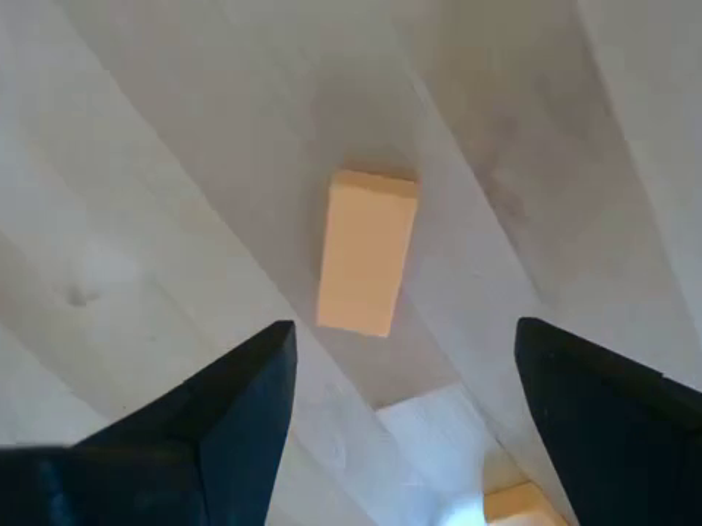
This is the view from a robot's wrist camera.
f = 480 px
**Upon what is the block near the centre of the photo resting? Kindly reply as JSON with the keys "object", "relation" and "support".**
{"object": "block", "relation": "on", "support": "pale wood-like surface"}

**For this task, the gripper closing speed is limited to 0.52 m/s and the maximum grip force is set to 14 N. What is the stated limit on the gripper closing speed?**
The gripper closing speed is limited to 0.52 m/s.

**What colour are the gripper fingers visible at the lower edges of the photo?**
The gripper fingers are black.

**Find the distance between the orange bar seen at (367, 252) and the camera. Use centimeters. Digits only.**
16.7

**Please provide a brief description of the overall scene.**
The view looks down on a pale, wood-like surface with a rectangular block lying near the centre. Two gripper fingers enter from the lower left and lower right. Part of another object of similar colour is visible at the bottom edge, close to the right finger.

